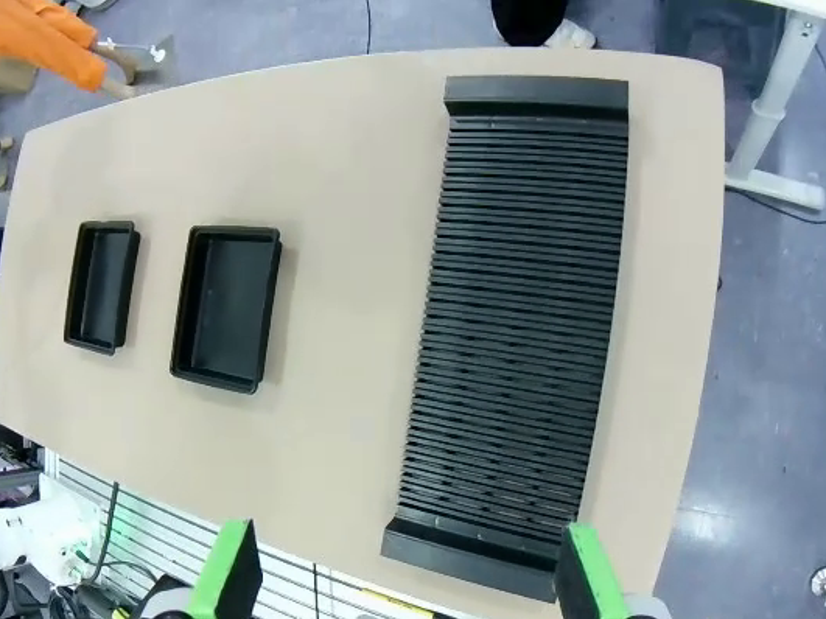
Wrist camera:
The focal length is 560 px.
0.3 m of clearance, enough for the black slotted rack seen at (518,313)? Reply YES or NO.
YES
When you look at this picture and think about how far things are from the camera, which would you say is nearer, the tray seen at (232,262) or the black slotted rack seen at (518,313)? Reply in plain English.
Looks like the black slotted rack.
